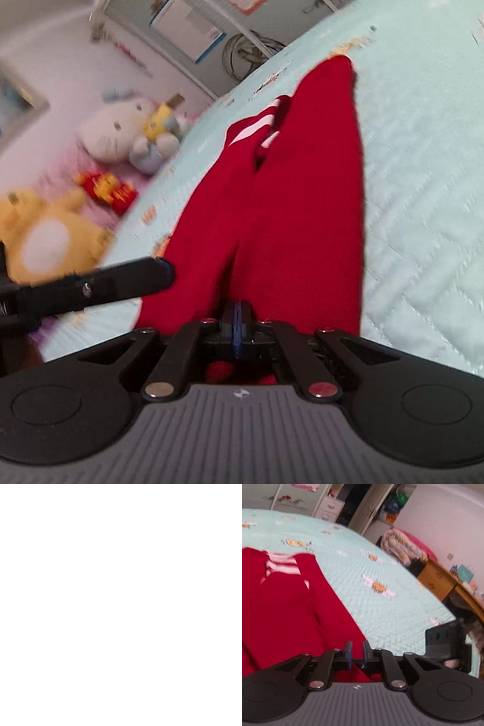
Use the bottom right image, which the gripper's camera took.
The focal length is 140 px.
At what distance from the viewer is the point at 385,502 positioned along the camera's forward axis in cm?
224.1

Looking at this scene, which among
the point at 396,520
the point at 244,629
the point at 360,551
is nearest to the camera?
the point at 244,629

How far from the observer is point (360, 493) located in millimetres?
3151

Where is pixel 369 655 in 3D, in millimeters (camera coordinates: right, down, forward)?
(6, 41, 107)

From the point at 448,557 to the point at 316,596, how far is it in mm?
2060

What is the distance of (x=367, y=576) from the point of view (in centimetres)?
51.8

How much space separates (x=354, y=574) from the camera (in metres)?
0.479

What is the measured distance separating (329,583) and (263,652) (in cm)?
25.2

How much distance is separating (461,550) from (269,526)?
215.9 cm

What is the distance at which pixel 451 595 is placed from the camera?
4.284 feet

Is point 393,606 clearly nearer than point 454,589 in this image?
Yes

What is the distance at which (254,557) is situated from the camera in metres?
0.237

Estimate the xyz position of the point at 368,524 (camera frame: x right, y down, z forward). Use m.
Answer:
(0.116, -1.513, 2.291)

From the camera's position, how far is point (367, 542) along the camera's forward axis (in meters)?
1.145

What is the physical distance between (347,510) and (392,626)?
4437mm

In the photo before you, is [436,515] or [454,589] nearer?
[454,589]

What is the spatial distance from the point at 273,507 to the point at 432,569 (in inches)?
89.32

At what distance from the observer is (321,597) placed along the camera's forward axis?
26.0 cm

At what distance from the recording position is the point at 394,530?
1.581 m

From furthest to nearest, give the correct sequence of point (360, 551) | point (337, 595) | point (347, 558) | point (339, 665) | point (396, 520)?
point (396, 520) → point (360, 551) → point (347, 558) → point (337, 595) → point (339, 665)

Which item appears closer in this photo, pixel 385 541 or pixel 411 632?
pixel 411 632

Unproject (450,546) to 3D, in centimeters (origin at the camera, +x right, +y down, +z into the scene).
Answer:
(129.3, -86.6, 161.6)

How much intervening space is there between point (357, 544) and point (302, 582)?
768 millimetres
